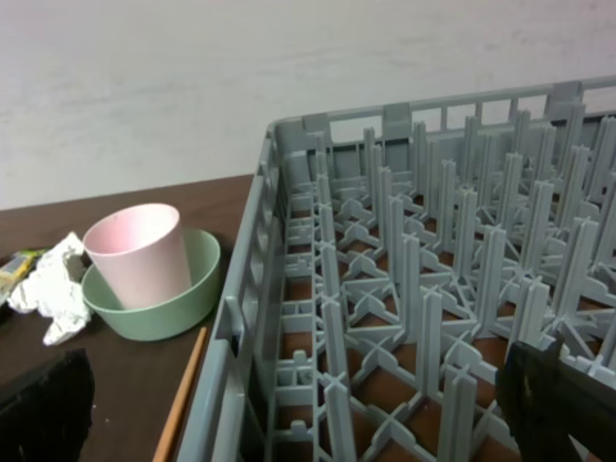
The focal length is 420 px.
Input: Is there more horizontal room between the pink cup and the left edge of the photo than between it and the right edge?
(A) yes
(B) no
Output: B
Input: If the pink cup were pushed to the right in the image, would it end up nearer the photo's centre?
(A) no
(B) yes
Output: B
